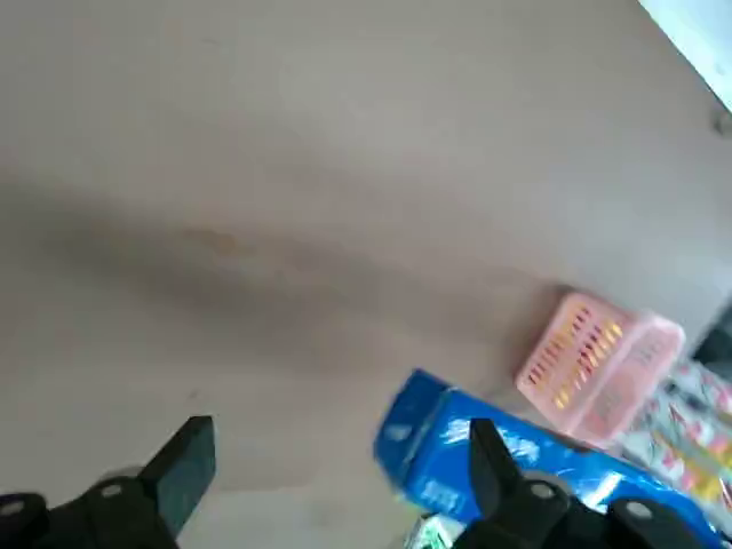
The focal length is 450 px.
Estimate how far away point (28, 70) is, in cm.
34.6
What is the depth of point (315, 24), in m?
0.425
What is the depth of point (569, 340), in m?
0.805
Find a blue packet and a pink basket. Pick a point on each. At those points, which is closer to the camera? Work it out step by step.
Blue packet: pixel (420, 445), depth ≈ 19.3 cm
Pink basket: pixel (601, 357), depth ≈ 74.9 cm
Comparison: 19.3 < 74.9
Closer to the camera: blue packet
